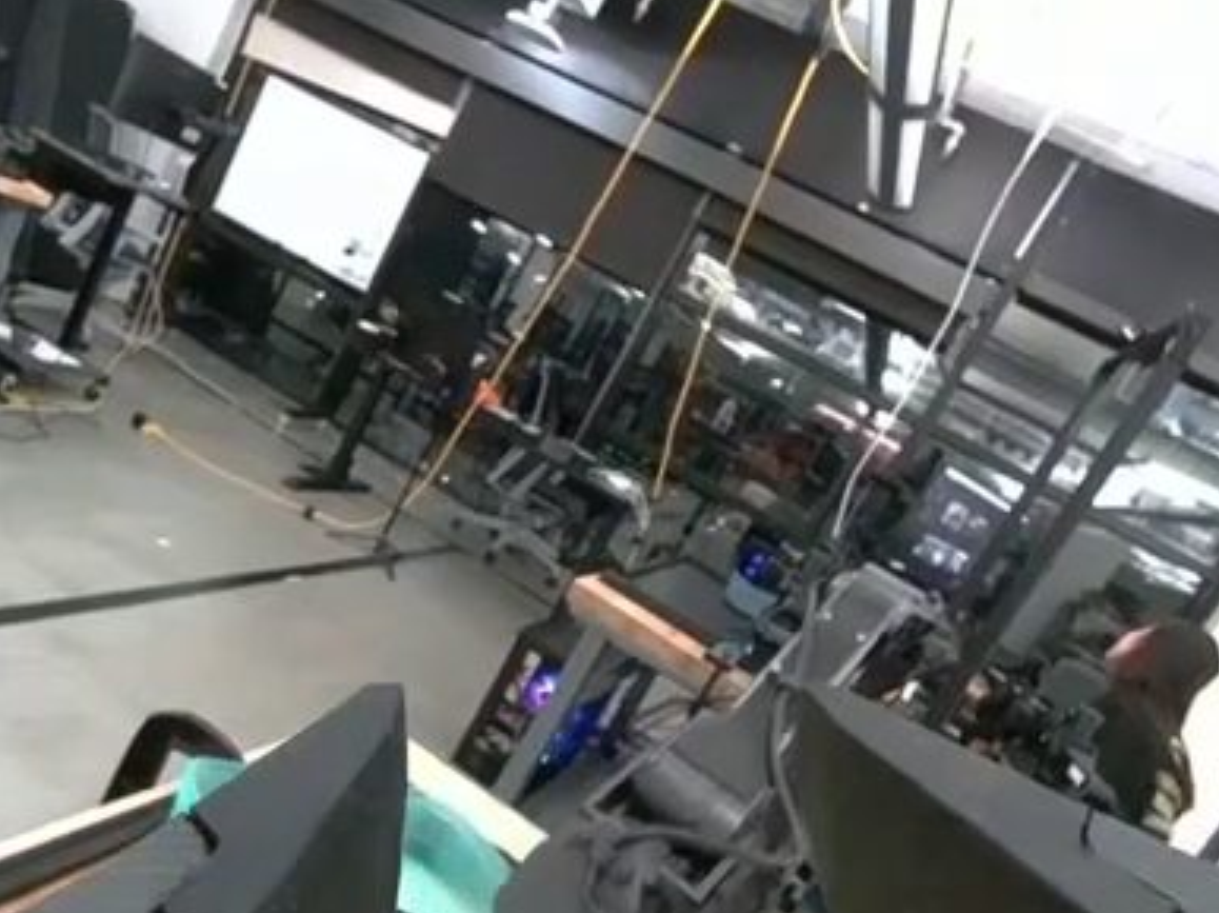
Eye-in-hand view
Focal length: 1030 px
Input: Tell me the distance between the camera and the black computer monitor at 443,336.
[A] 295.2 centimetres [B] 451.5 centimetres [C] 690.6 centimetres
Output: B
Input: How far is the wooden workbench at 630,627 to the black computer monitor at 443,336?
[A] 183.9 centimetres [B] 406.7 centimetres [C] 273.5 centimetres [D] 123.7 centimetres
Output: C
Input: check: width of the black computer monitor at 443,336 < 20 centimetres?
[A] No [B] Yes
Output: A
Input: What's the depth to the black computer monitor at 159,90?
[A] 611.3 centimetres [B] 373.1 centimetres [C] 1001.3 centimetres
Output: B
